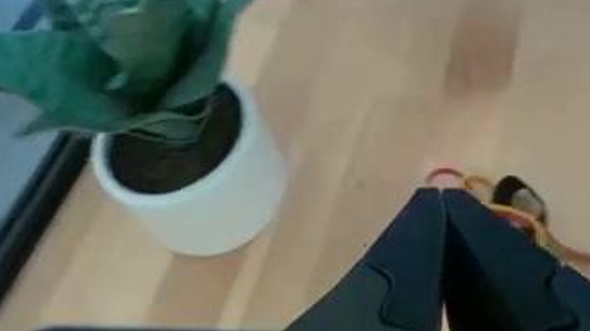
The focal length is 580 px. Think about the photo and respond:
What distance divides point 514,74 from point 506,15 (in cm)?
6.0

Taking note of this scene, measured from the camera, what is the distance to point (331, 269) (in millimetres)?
356

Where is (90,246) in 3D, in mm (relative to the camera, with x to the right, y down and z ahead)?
(-133, 52, 409)

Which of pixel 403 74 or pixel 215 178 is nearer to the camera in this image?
pixel 215 178

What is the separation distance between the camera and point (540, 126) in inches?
14.49

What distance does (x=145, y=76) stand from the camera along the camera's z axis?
0.863ft

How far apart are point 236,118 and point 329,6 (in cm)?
17.7

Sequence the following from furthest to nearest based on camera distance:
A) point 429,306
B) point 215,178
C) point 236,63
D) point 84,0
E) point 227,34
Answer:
point 236,63 → point 215,178 → point 84,0 → point 227,34 → point 429,306

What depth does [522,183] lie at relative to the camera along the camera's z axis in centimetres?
33.2

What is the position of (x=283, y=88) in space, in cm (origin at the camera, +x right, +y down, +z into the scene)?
(-0.8, -5.9, 44.0)

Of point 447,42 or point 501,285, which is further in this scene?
point 447,42

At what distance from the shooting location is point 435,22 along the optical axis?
1.436ft

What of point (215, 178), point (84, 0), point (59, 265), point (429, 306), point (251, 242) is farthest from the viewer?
point (59, 265)

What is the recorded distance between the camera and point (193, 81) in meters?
0.260

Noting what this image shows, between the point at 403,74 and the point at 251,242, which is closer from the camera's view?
the point at 251,242

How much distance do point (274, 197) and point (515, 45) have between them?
8.19 inches

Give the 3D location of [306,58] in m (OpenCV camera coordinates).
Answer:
(0.010, -0.084, 0.451)

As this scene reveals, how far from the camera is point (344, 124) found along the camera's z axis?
1.343ft

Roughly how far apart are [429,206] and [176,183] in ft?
0.839

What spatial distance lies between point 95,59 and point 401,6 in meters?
0.255

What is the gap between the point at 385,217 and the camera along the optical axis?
0.364 metres

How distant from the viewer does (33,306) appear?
39.5cm

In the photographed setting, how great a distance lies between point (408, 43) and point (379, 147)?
0.096 meters
